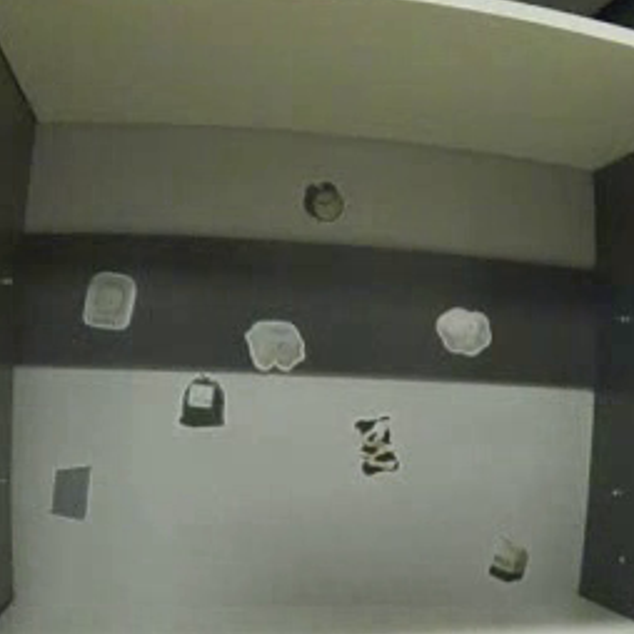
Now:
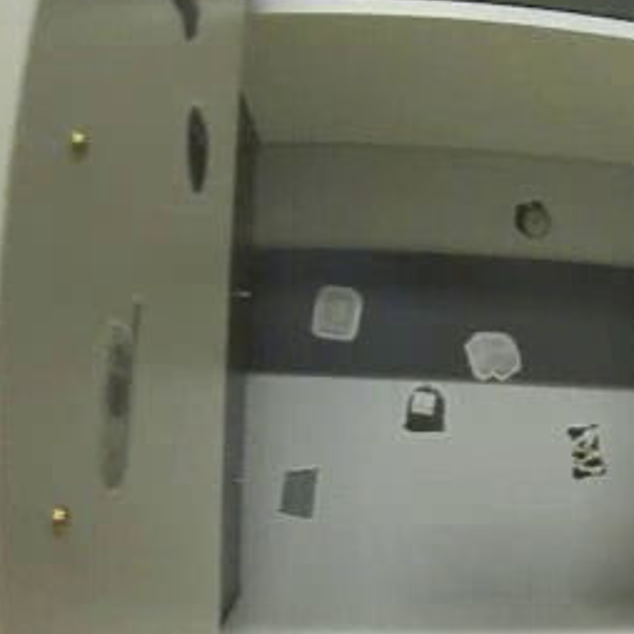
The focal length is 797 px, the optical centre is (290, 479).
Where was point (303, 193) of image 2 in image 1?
[79, 174]
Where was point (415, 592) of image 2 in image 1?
[197, 597]
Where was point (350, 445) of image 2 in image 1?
[123, 441]
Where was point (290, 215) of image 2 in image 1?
[64, 198]
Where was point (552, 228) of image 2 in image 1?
[344, 211]
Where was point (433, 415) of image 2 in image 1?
[211, 409]
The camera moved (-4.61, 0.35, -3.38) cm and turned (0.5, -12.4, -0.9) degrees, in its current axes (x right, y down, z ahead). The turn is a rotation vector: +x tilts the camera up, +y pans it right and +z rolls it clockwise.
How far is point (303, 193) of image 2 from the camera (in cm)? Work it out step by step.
Same point in image 1: (79, 174)
Lens distortion: too large to triangulate
Estimated depth ~ 64.3 cm
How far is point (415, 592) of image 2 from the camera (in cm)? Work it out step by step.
Same point in image 1: (197, 597)
Lens distortion: too large to triangulate
Estimated depth ~ 67.0 cm
